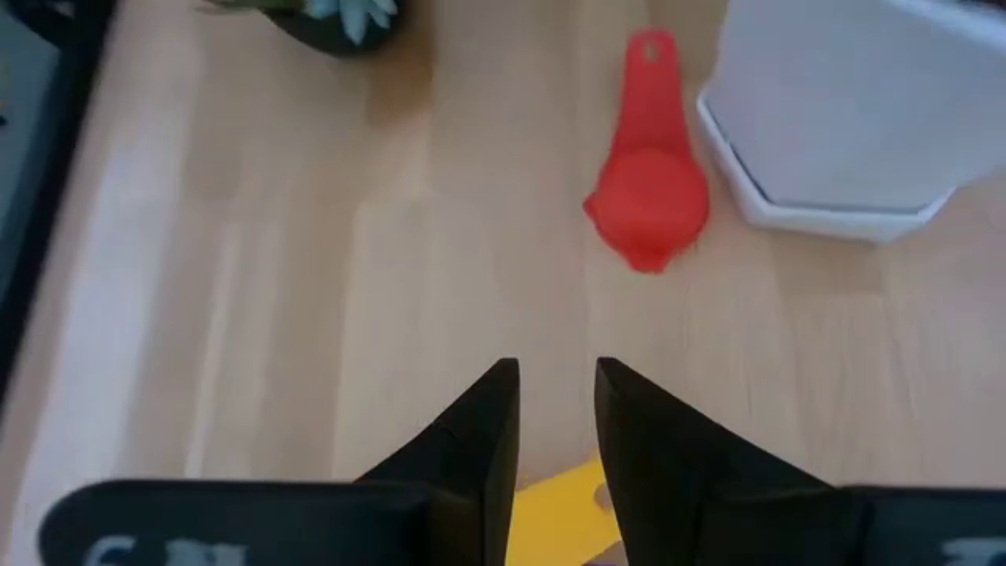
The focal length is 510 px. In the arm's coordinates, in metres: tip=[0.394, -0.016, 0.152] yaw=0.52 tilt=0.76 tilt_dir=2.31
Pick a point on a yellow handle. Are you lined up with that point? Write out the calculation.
Yellow handle: pixel (561, 507)
Going straight down, the gripper lands at: (592, 445)
Gap right in the image ≈ -0.010 m
Gap up in the image ≈ -0.027 m
Image right, in the arm's axes = (cos(yaw), sin(yaw)) = (cos(0.52), sin(0.52)) = (0.868, 0.497)
Image up, in the arm's axes = (-sin(yaw), cos(yaw)) = (-0.497, 0.868)
Move = gap right × image right + gap up × image up = -0.010 × (0.868, 0.497) + (-0.027) × (-0.497, 0.868) = (0.005, -0.028) m
New position = tip + move = (0.394, -0.016) + (0.005, -0.028) = (0.399, -0.044) m
Length of the move = √(0.005² + (-0.028)²) = 0.028 m
Lined up (within 0.02 m)? 0.028 ≥ 0.02, so no
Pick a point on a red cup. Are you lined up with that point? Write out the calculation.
Red cup: pixel (645, 200)
Going straight down, the gripper lands at: (592, 445)
Gap right in the image ≈ 0.035 m
Gap up in the image ≈ 0.112 m
Image right, in the arm's axes = (cos(yaw), sin(yaw)) = (cos(0.52), sin(0.52)) = (0.868, 0.497)
Image up, in the arm's axes = (-sin(yaw), cos(yaw)) = (-0.497, 0.868)
Move = gap right × image right + gap up × image up = 0.035 × (0.868, 0.497) + 0.112 × (-0.497, 0.868) = (-0.025, 0.115) m
New position = tip + move = (0.394, -0.016) + (-0.025, 0.115) = (0.369, 0.099) m
Length of the move = √((-0.025)² + 0.115²) = 0.118 m
Lined up (within 0.02 m)? 0.118 ≥ 0.02, so no
